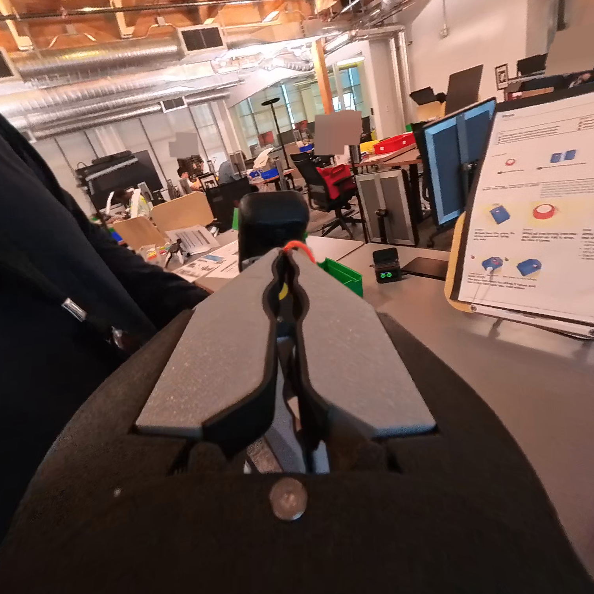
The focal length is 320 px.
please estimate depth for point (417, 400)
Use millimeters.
72 millimeters.
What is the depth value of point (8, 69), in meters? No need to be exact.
3.20 meters.
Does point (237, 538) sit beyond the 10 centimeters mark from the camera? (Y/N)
N.
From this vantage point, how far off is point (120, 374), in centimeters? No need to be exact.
7 centimeters.
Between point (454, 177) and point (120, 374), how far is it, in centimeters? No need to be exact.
114 centimeters.
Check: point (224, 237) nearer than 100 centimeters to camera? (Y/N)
N.
